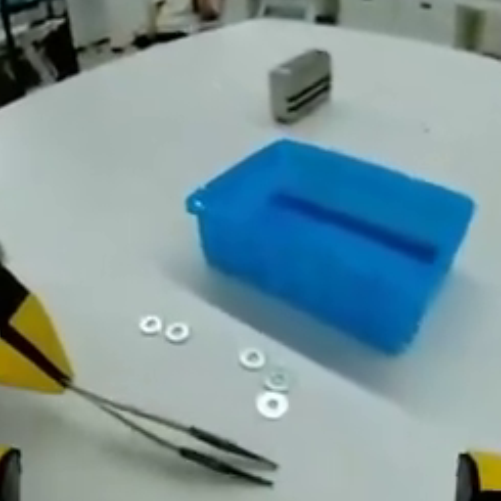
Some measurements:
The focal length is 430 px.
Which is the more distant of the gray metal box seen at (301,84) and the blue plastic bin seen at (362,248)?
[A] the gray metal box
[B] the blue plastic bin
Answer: A
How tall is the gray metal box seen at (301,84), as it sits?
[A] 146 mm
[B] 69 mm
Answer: B
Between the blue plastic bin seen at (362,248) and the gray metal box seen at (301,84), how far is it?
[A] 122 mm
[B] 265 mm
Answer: B
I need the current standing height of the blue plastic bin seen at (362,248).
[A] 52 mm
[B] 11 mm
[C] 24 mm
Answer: A
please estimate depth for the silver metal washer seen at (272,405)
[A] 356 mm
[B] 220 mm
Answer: B
